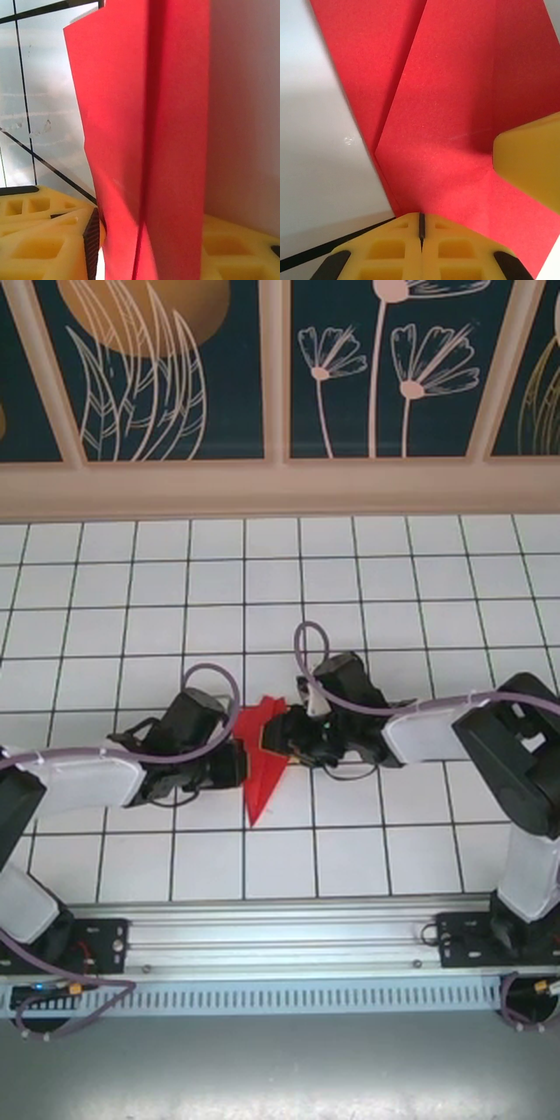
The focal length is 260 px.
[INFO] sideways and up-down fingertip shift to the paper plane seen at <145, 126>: right by 0.1 inches and up by 1.5 inches
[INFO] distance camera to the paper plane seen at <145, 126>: 3.0 inches
